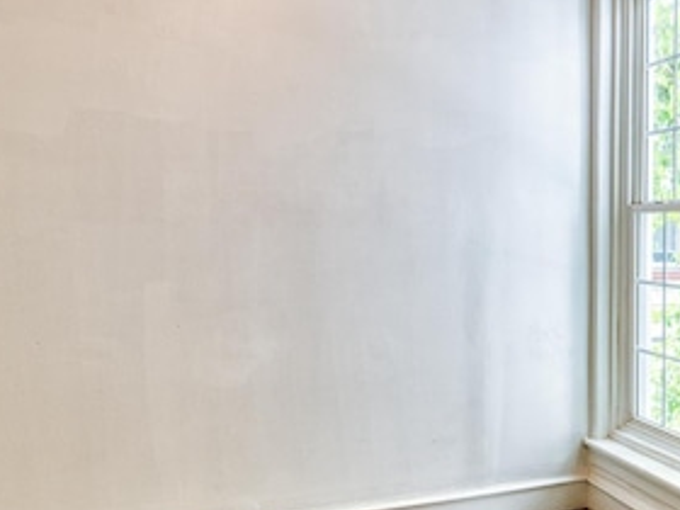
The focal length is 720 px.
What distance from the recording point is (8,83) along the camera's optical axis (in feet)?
7.78

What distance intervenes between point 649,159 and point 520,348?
3.04 feet

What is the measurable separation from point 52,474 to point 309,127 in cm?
141

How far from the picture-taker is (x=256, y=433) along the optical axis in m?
2.61

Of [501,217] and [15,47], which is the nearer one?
[15,47]

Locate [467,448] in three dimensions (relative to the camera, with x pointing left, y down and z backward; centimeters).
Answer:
(-51, 76, -282)

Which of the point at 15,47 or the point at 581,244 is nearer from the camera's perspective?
the point at 15,47

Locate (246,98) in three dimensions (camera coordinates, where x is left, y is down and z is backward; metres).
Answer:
(0.31, -0.54, -2.55)

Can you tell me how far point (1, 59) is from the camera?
236 cm

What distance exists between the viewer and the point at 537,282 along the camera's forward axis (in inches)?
113

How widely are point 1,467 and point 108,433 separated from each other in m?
0.31

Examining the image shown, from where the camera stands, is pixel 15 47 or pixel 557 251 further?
pixel 557 251

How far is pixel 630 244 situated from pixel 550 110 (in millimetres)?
645

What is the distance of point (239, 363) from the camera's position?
258 cm

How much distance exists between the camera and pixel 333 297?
2.66 metres

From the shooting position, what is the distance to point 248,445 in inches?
102

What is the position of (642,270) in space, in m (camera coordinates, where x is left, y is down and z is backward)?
(-1.24, 0.06, -2.82)

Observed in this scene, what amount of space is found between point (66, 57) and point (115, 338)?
2.99ft

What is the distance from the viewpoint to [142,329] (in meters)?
2.50

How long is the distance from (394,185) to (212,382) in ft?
3.12

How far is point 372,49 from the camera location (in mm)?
2656
